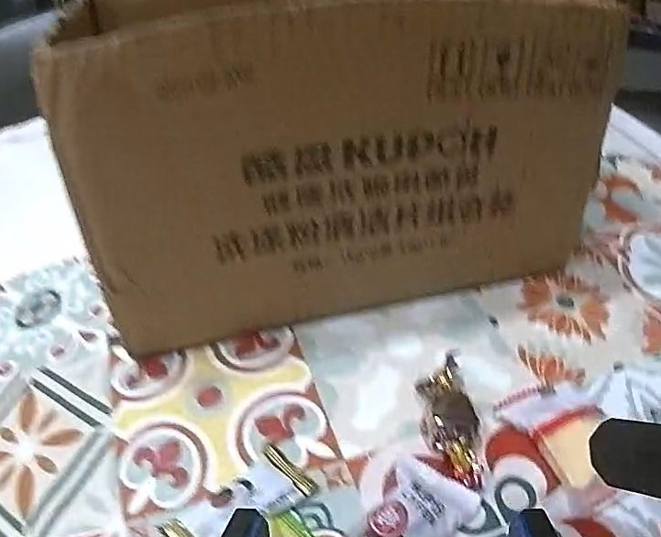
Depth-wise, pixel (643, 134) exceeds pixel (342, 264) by 20 cm.
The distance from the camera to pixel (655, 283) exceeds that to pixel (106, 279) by 7 cm.
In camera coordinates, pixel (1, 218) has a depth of 39 cm.
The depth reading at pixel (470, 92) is 21 cm.
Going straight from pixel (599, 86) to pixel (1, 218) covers 41 cm.
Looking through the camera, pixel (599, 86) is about 21 cm away.
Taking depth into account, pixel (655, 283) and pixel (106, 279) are 28 cm apart.
